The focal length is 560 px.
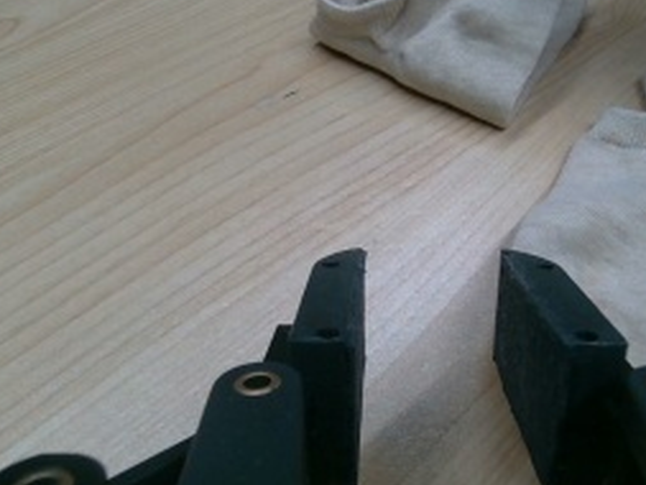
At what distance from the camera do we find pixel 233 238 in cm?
16.0

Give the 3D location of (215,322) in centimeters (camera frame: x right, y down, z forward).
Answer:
(-2.7, 2.0, 14.2)

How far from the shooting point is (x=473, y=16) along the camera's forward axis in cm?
18.7

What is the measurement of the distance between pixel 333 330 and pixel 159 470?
2.8cm

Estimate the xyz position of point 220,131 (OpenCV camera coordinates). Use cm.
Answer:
(-3.3, -3.7, 18.9)

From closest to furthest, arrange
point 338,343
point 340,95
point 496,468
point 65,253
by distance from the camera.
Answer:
point 338,343 < point 496,468 < point 65,253 < point 340,95

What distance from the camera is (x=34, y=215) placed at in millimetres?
169

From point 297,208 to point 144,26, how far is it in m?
0.120

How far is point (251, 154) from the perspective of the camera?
0.181 m

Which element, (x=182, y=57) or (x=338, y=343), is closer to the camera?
(x=338, y=343)

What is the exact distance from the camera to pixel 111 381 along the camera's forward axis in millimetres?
134

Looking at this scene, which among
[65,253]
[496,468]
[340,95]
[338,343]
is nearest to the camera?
[338,343]

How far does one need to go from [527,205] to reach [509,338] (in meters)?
0.076

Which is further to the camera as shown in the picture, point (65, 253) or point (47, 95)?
point (47, 95)

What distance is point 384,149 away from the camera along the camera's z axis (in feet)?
0.591

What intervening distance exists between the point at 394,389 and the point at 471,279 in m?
0.038

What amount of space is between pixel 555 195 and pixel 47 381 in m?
0.140

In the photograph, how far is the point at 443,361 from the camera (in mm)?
131

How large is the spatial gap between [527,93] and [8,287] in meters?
0.169

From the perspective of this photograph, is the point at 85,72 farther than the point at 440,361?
Yes

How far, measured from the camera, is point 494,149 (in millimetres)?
178

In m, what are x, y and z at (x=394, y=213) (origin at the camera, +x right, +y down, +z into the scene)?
(0.021, -0.009, 0.162)

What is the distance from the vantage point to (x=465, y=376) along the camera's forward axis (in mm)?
128
